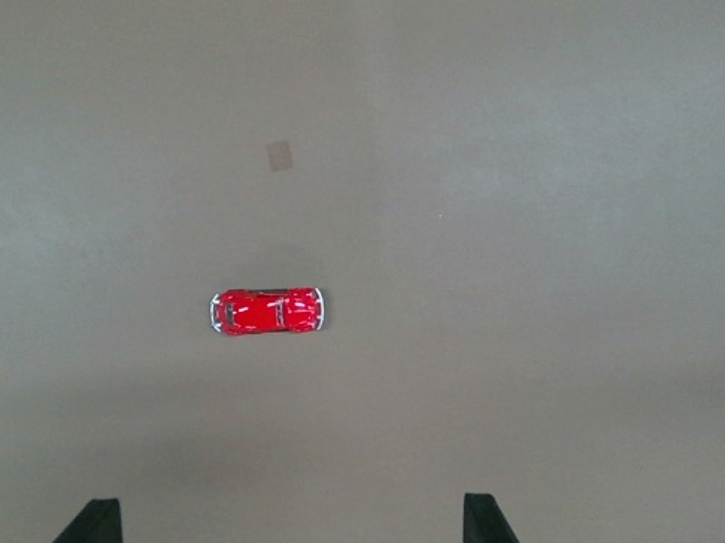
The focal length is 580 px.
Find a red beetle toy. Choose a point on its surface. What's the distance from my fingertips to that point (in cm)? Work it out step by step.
Where the fingertips would meet: pixel (296, 507), depth ~ 16.4 cm
Red beetle toy: pixel (269, 309), depth ~ 58.3 cm
Forward = object depth - fingertip depth = 58.3 - 16.4 = 41.9 cm
Right of the fingertips ~ -5.4 cm
Down from the fingertips ~ -4.1 cm
Total distance = sqrt(forward**2 + right**2 + down**2) = sqrt(41.9**2 + (-5.4)**2 + (-4.1)**2) = 42.4 cm
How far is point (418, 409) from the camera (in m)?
0.612
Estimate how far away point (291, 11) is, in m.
0.584
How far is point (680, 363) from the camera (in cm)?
60.0
